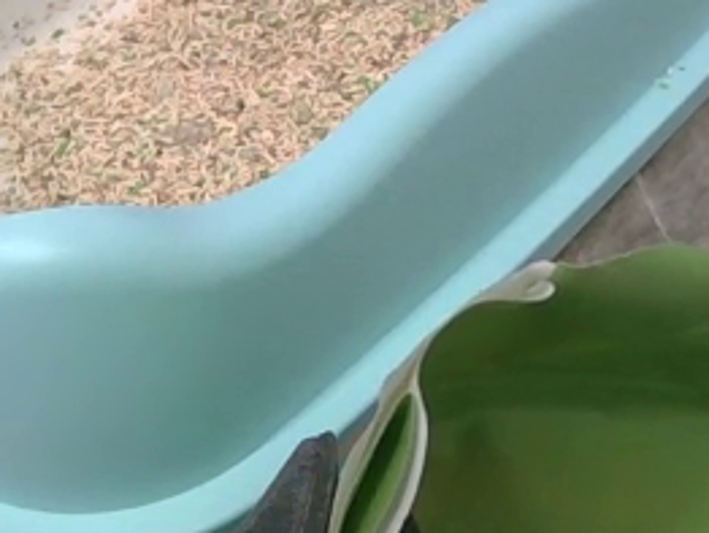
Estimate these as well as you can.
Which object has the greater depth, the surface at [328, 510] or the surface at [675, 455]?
surface at [675, 455]

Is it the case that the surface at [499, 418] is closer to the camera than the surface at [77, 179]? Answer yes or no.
Yes.

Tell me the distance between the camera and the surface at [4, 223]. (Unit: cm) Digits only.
23.4

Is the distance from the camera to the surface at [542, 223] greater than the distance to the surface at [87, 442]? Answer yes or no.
Yes.

